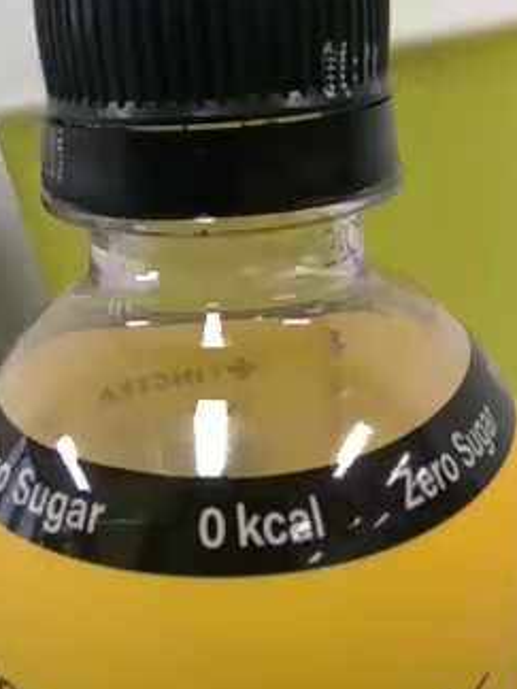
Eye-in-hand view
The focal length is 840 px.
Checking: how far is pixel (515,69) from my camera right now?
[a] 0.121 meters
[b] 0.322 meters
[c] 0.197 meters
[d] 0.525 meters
c
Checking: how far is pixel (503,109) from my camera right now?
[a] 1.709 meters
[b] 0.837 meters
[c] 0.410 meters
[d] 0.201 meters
d
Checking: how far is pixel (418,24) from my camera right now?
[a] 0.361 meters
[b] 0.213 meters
a
